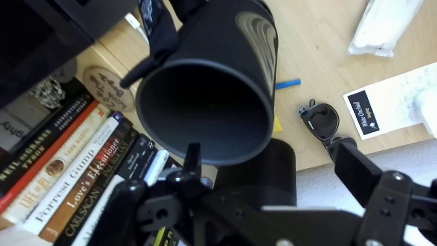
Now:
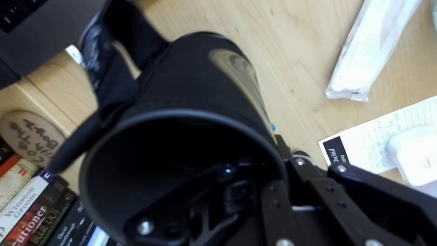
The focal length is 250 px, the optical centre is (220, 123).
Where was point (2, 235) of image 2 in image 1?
[92, 156]
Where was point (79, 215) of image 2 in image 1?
[141, 148]
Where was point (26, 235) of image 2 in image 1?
[107, 158]
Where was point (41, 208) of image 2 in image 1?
[115, 140]
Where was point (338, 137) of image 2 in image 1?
[363, 91]
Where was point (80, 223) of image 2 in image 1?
[143, 154]
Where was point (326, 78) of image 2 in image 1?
[351, 34]
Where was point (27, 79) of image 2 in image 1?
[99, 42]
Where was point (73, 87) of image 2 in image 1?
[131, 47]
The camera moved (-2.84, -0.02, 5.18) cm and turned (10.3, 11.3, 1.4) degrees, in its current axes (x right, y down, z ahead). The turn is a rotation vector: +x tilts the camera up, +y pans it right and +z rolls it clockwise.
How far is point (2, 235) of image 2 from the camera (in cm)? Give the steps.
Match in image 1: (92, 156)
Lens distortion: small
With the camera's turn undone = (92, 156) rotated by (-10.3, -11.3, -1.4) degrees = (15, 216)
Disparity in y = 216 − 235 = -19 px
Pixels from centre = 216 − 123 = 93 px
Depth = (focal length × move down − pixels from centre × move ahead) / disparity = (250 × (-0.02) − 93 × 5.18) / (-19) = (-5 − 481.74) / (-19) = -486.74 / (-19) = 25.6 cm
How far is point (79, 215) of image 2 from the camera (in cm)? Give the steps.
Match in image 1: (141, 148)
Lens distortion: small
With the camera's turn undone = (141, 148) rotated by (-10.3, -11.3, -1.4) degrees = (79, 202)
Disparity in y = 202 − 215 = -13 px
Pixels from centre = 202 − 123 = 79 px
Depth = (focal length × move down − pixels from centre × move ahead) / disparity = (250 × (-0.02) − 79 × 5.18) / (-13) = (-5 − 409.22) / (-13) = -414.22 / (-13) = 31.9 cm
